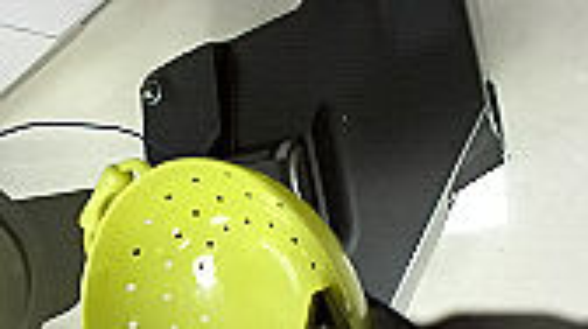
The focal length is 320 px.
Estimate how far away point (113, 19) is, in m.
1.140
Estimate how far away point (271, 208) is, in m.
0.153
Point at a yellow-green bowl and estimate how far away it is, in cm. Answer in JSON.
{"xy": [211, 253], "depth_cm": 16.1}
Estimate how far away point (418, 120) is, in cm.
41.2
